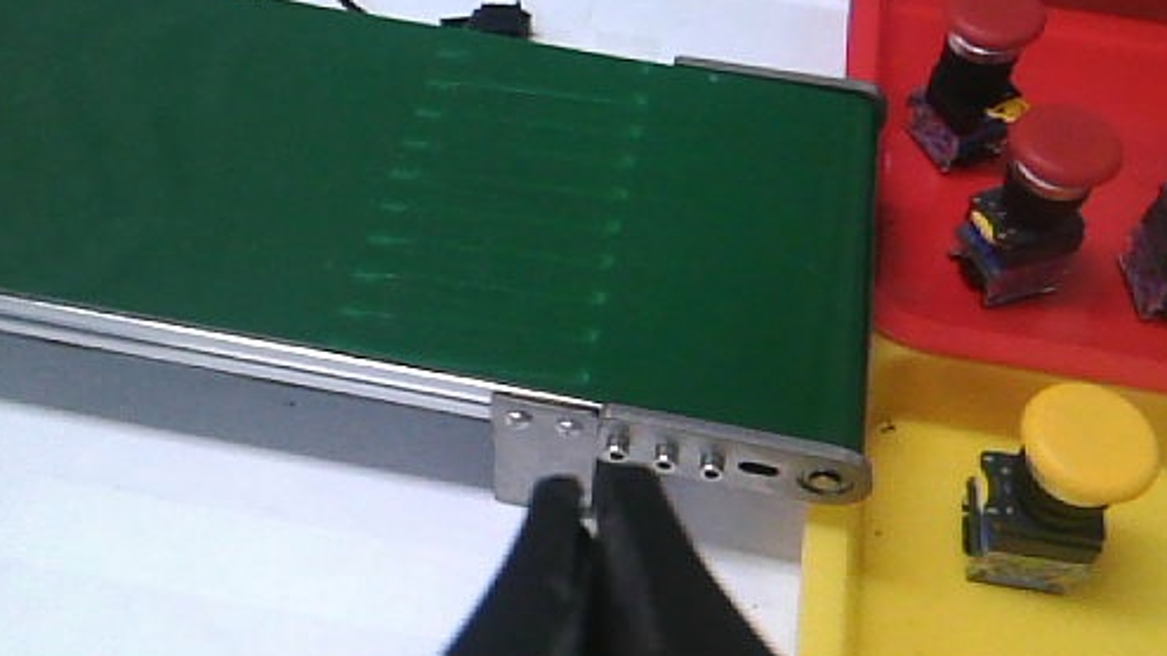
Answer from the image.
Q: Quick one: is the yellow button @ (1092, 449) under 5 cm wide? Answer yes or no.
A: yes
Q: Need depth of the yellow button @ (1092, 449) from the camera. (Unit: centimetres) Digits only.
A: 33.0
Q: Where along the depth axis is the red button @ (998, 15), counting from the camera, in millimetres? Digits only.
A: 444
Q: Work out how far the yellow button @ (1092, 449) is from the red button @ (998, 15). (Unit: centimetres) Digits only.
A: 18.5
